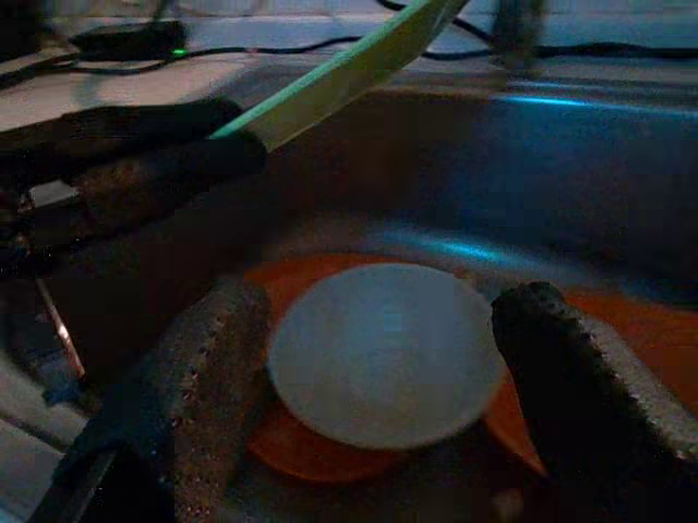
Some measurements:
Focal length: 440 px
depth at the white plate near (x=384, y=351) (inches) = 13.6
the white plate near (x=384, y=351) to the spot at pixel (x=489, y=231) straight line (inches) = 6.6
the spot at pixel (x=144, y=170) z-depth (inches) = 5.0
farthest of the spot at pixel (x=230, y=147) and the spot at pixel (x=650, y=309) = spot at pixel (x=650, y=309)
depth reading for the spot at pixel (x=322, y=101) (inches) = 5.7
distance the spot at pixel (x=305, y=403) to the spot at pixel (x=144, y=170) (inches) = 8.1
